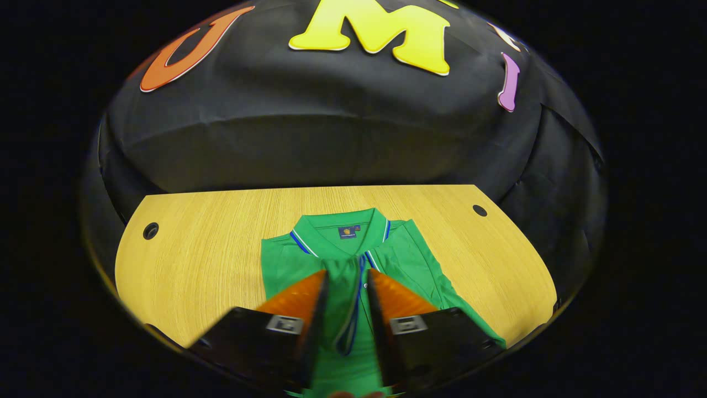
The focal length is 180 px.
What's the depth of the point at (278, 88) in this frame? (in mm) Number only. 231
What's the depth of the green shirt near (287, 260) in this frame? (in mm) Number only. 231
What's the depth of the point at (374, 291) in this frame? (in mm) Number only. 109
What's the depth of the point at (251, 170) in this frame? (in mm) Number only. 327
